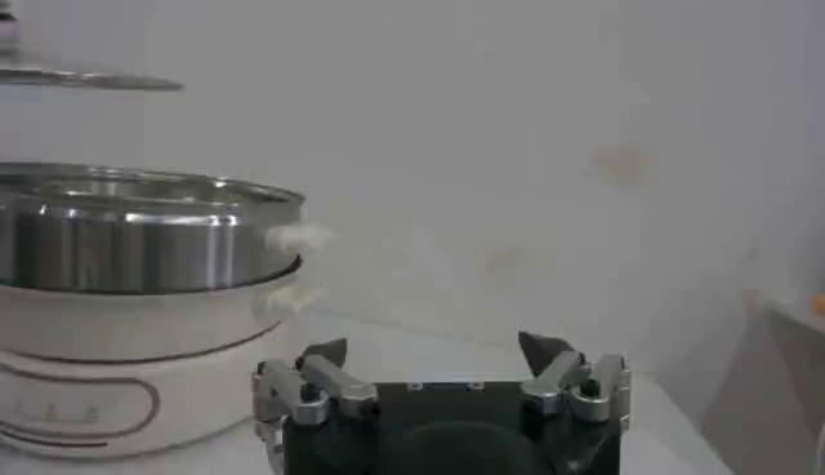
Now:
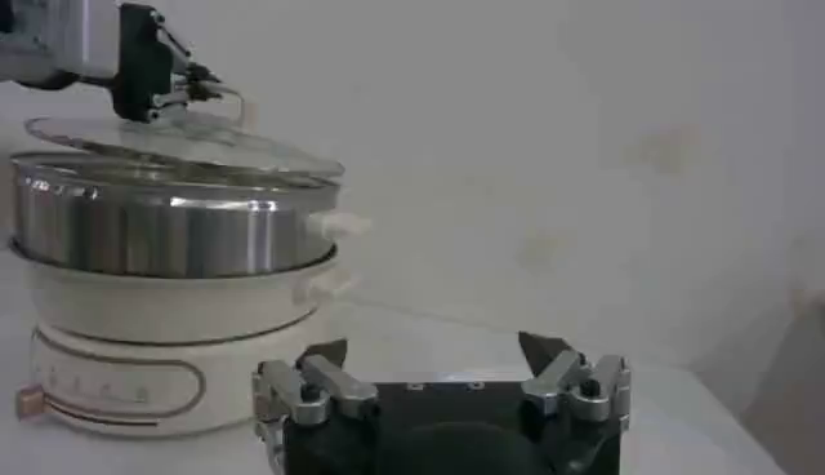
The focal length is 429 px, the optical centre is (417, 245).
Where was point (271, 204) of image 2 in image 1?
[231, 219]
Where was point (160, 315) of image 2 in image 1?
[113, 332]
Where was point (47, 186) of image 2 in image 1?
out of view
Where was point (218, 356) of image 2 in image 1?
[174, 373]
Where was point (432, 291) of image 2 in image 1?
[401, 302]
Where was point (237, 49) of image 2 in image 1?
[206, 59]
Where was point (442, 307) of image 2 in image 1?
[411, 319]
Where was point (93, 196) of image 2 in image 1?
[41, 212]
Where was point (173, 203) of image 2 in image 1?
[128, 218]
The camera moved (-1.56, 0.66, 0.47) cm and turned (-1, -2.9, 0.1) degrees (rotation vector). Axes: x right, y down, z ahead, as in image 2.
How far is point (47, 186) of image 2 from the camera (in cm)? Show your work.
Same point in image 1: out of view, so can't triangulate
Depth by eye ≈ 31.4 cm
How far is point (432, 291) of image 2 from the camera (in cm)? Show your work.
Same point in image 1: (401, 302)
Lens distortion: small
Corrected for the turn = (401, 302) rotated by (1, 2.9, -0.1) degrees = (423, 294)
Disparity in x = 423 − 432 = -9 px, too small to triangulate
Depth by eye ≈ 71.0 cm
